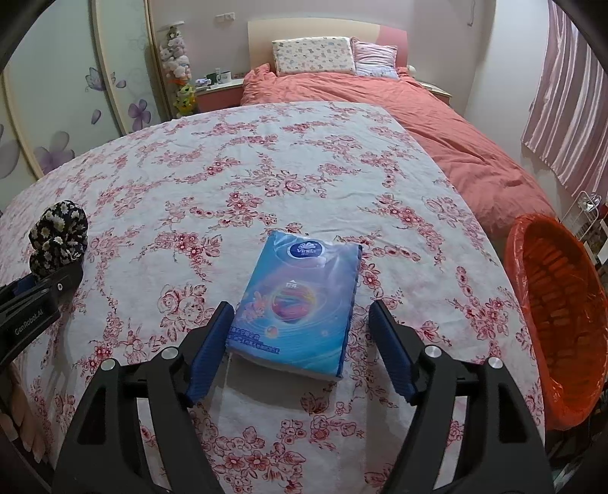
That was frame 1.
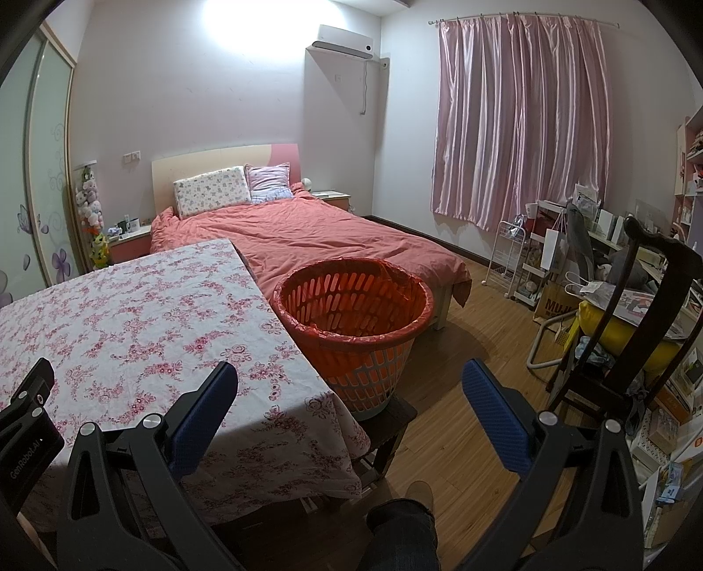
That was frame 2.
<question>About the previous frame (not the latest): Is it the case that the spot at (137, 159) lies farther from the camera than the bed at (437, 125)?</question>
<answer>no</answer>
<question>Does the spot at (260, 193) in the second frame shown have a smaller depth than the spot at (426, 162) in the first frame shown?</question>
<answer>no</answer>
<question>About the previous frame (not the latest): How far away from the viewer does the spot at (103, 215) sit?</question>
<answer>roughly 176 mm</answer>
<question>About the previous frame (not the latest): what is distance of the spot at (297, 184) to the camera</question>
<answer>roughly 190 mm</answer>
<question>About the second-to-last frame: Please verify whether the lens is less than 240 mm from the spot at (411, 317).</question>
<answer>yes</answer>
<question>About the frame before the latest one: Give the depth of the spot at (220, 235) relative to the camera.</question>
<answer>roughly 157 mm</answer>
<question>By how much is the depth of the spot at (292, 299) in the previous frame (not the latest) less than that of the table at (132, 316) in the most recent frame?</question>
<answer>233 mm</answer>
